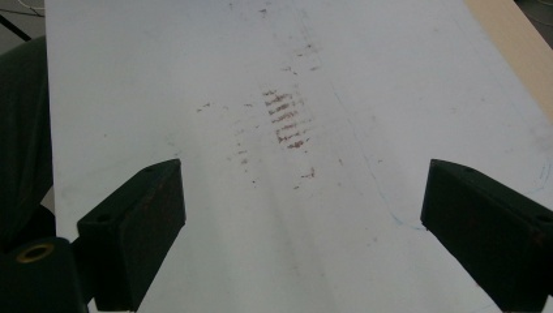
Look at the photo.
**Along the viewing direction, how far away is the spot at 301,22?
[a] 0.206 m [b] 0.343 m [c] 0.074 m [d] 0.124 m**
[b]

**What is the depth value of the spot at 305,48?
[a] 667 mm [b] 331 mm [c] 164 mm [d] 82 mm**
[b]

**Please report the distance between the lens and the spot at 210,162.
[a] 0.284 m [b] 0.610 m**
[a]

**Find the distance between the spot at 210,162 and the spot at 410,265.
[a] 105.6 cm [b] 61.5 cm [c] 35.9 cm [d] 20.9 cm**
[d]

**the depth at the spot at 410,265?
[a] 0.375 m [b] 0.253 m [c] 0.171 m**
[b]

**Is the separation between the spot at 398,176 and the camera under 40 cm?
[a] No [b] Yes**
[b]

